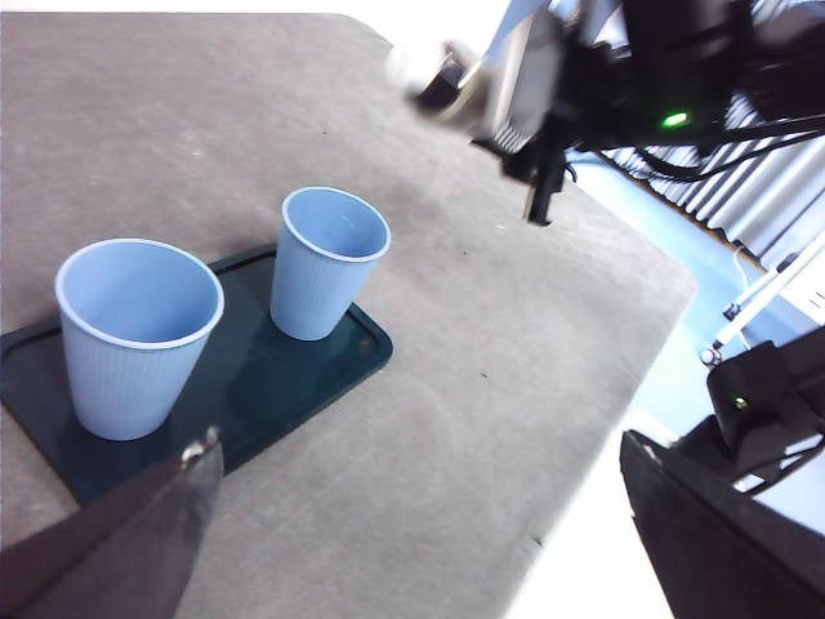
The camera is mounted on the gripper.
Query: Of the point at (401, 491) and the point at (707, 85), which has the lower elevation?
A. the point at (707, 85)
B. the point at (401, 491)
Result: B
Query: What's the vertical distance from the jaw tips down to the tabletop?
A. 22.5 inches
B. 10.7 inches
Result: B
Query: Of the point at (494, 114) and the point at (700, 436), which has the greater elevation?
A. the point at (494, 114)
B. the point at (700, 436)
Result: A
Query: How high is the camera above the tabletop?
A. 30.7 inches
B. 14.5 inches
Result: B
